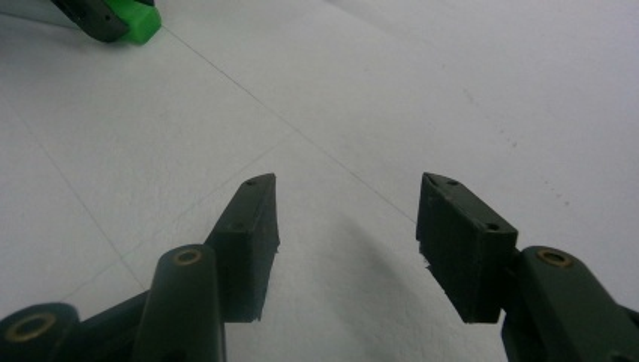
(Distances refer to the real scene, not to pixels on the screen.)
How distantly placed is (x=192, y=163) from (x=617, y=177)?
7.94 inches

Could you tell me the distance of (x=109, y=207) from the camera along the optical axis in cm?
13.8

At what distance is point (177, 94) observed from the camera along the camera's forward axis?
0.573 ft

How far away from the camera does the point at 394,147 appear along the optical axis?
6.33 inches

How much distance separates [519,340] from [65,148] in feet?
0.618

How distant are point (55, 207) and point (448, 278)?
0.155m

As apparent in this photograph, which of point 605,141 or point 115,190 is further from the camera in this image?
point 605,141

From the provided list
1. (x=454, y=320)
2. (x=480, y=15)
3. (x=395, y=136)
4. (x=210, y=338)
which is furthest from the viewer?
(x=480, y=15)

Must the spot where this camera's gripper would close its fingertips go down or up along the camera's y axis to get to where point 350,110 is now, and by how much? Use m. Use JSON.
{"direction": "up", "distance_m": 0.043}

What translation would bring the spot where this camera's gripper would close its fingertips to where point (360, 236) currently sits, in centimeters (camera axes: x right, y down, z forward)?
(0.8, 1.6, 2.2)

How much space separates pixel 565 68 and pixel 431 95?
0.093m

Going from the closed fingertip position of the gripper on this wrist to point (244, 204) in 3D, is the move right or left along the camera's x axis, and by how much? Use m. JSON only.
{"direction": "left", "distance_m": 0.027}

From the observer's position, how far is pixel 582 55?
207 millimetres

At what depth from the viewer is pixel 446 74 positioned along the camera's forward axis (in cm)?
19.1

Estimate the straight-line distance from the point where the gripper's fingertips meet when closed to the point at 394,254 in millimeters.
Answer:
36

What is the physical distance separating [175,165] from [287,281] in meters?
0.075

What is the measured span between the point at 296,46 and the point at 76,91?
124 mm

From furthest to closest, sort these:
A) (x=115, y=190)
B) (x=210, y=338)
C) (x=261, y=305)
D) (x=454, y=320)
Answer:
(x=115, y=190)
(x=454, y=320)
(x=261, y=305)
(x=210, y=338)

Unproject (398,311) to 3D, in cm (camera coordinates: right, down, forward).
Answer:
(2.9, 4.8, 11.9)

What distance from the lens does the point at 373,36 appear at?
20.8 cm

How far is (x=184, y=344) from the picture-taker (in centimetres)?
4.6

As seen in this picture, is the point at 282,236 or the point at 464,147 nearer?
the point at 282,236

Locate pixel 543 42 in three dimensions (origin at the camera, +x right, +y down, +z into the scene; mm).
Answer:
(146, -90, 212)

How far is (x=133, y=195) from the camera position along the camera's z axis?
142 millimetres

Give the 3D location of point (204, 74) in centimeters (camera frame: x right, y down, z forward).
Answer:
(-6.4, -6.0, 18.4)

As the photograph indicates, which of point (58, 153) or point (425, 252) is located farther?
point (58, 153)

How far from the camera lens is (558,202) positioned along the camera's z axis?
147mm
